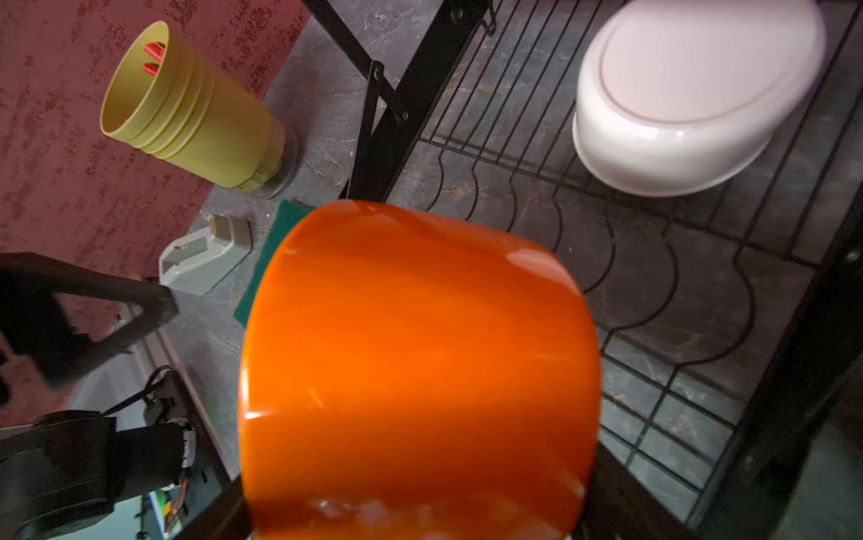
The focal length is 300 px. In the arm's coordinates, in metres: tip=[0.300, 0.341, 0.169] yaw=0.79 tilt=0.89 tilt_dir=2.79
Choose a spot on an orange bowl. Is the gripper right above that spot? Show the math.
Orange bowl: pixel (420, 368)
Spot straight below the gripper: (423, 436)
Error right in the image ≈ 0.018 m
Error up in the image ≈ 0.019 m
Image right, in the arm's axes = (cos(yaw), sin(yaw)) = (cos(0.79), sin(0.79)) = (0.704, 0.710)
Image up, in the arm's axes = (-sin(yaw), cos(yaw)) = (-0.710, 0.704)
Move = error right × image right + error up × image up = 0.018 × (0.704, 0.710) + 0.019 × (-0.710, 0.704) = (-0.001, 0.026) m
Target = tip + move = (0.300, 0.341) + (-0.001, 0.026) = (0.299, 0.367) m
Distance to move = √((-0.001)² + 0.026²) = 0.026 m
Lined up (within 0.02 m)? 0.026 ≥ 0.02, so no
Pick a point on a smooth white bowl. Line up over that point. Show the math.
Smooth white bowl: pixel (696, 74)
Spot straight below the gripper: (423, 436)
Error right in the image ≈ 0.117 m
Error up in the image ≈ 0.149 m
Image right, in the arm's axes = (cos(yaw), sin(yaw)) = (cos(0.79), sin(0.79)) = (0.704, 0.710)
Image up, in the arm's axes = (-sin(yaw), cos(yaw)) = (-0.710, 0.704)
Move = error right × image right + error up × image up = 0.117 × (0.704, 0.710) + 0.149 × (-0.710, 0.704) = (-0.023, 0.188) m
Target = tip + move = (0.300, 0.341) + (-0.023, 0.188) = (0.277, 0.529) m
Distance to move = √((-0.023)² + 0.188²) = 0.189 m
Already lined up (within 0.02 m)? 0.189 ≥ 0.02, so no
